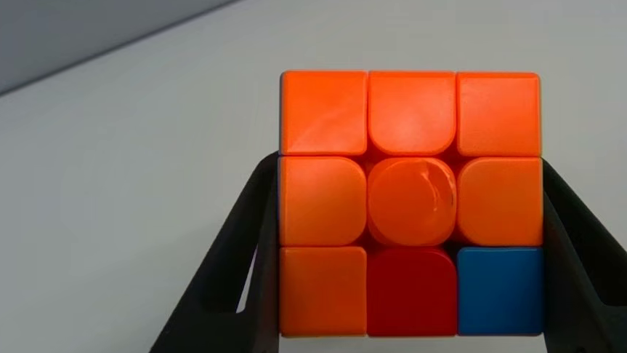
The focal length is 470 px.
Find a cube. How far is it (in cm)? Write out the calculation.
Position in the image: (499, 272)
Edges: (499, 248), (499, 334)
Size in the image = 334 − 248 = 86 px
Actual size ≈ 1.9 cm
Depth = focal length × actual size ÷ size in the image = 470 × 1.9 ÷ 86 = 10.4 cm
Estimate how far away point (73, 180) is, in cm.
22.4
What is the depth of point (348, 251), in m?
0.10
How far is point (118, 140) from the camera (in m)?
0.23
